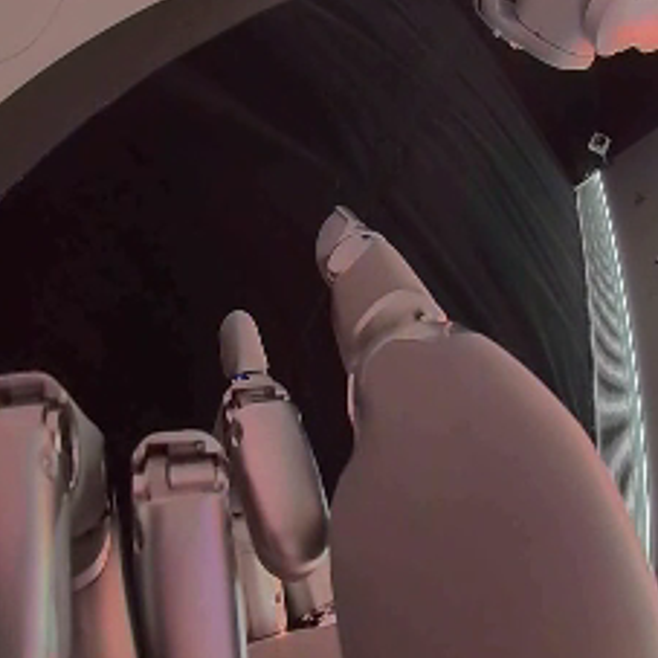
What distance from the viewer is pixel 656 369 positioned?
1.26 meters

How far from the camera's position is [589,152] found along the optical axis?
2.42 m

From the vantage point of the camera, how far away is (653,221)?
164.6cm

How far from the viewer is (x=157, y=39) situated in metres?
0.32

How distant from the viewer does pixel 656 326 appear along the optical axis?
4.437 feet

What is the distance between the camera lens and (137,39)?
0.945 feet

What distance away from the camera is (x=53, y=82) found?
8.91 inches

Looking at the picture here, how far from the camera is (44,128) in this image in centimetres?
24.5
